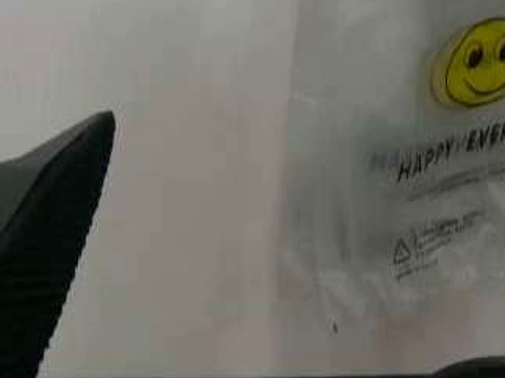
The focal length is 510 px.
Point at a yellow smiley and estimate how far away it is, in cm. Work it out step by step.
Location: (496, 57)
Edge pixels: (469, 30), (502, 97)
Size in the image = √((502 - 469)² + (97 - 30)²) = 75 px
Physical size ≈ 6.6 cm
Depth = focal length · physical size / size in the image = 510 · 6.6 / 75 = 44.9 cm
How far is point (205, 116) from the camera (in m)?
0.49
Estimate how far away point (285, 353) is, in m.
0.59
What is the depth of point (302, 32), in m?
0.40
